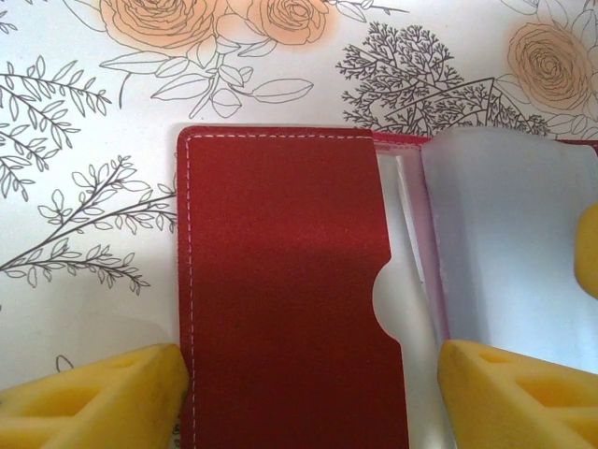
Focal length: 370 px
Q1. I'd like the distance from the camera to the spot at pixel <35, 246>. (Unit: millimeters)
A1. about 94 mm

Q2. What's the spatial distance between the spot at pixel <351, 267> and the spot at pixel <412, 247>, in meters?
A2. about 0.02 m

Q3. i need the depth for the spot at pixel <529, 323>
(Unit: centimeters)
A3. about 10 cm

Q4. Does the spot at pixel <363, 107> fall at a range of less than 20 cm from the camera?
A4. yes

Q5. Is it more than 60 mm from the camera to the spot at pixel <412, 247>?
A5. yes

